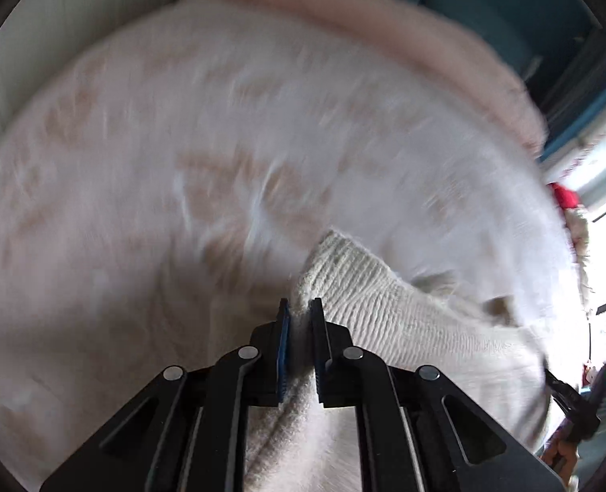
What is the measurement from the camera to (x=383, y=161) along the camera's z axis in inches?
10.59

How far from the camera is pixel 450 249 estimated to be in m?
0.253

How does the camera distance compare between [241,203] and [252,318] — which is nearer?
[252,318]

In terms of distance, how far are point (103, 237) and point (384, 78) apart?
1.702 feet

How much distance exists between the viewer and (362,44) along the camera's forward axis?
18.44 inches

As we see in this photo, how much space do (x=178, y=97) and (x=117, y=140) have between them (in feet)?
0.273

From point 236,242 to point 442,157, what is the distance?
0.343 meters

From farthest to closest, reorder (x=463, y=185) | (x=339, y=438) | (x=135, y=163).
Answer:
(x=463, y=185) > (x=135, y=163) > (x=339, y=438)

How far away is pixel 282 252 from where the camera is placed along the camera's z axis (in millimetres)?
183

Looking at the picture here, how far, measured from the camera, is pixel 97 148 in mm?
152

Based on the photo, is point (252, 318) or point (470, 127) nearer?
point (252, 318)

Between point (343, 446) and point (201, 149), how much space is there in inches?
10.41

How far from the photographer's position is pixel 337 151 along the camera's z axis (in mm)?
246

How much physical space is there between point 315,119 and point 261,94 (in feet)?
0.228

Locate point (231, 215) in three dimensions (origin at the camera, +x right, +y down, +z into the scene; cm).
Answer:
(-5.3, -2.3, 18.0)

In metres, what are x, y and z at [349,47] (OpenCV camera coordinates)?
(0.108, -0.447, 0.419)

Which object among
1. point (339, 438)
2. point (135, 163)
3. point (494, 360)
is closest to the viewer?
point (339, 438)

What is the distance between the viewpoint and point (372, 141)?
0.911 ft

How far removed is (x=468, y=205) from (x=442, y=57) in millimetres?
596

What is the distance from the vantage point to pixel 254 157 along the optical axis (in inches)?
8.16

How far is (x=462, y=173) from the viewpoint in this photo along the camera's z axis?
13.41 inches

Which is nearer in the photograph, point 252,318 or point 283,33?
point 252,318

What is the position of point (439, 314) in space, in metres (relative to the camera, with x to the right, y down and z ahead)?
(0.134, 0.067, 0.210)
